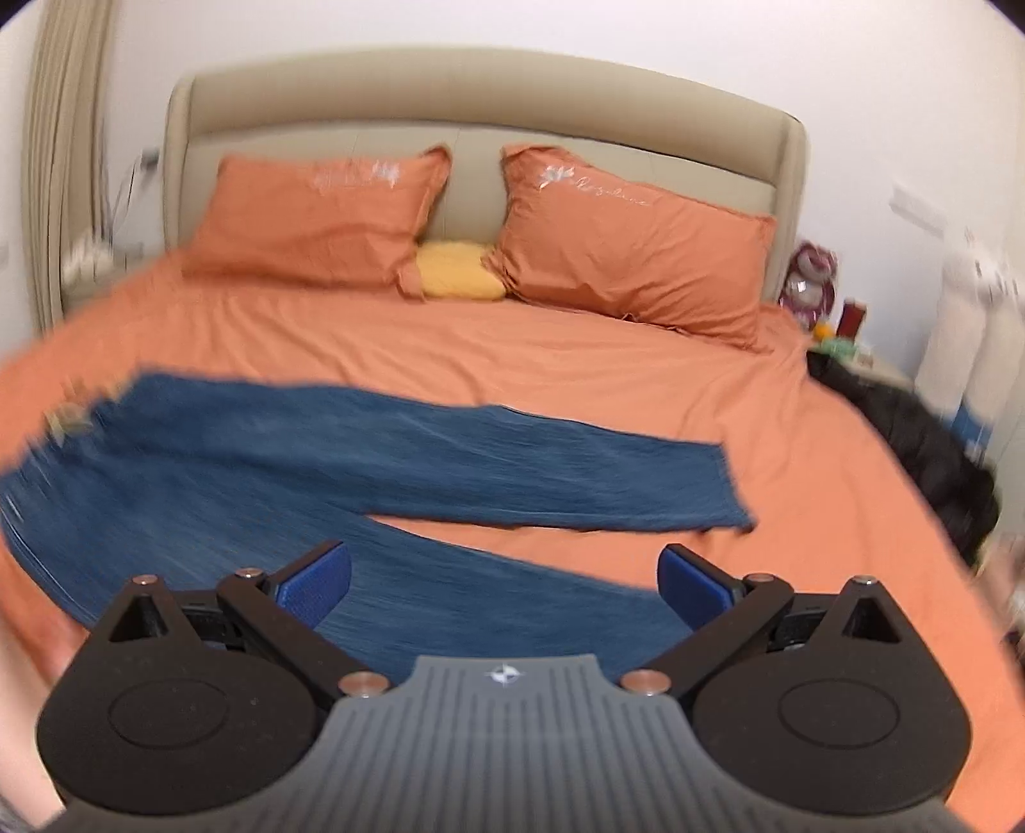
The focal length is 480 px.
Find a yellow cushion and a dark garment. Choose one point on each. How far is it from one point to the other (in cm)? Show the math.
Yellow cushion: pixel (459, 269), depth ≈ 99.1 cm
Dark garment: pixel (923, 442), depth ≈ 79.9 cm
Offset in the image plane ≈ 113.6 cm
Depth offset = 99.1 - 79.9 = 19.2 cm
Total distance = √(offset in the image plane² + depth offset²) = √(113.6² + 19.2²) = 115.2 cm
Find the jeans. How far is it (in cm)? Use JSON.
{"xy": [320, 448], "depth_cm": 51.0}
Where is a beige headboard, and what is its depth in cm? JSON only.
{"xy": [487, 109], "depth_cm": 100.9}
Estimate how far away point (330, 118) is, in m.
1.036
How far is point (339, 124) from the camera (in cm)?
105.0
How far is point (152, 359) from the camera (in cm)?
65.7
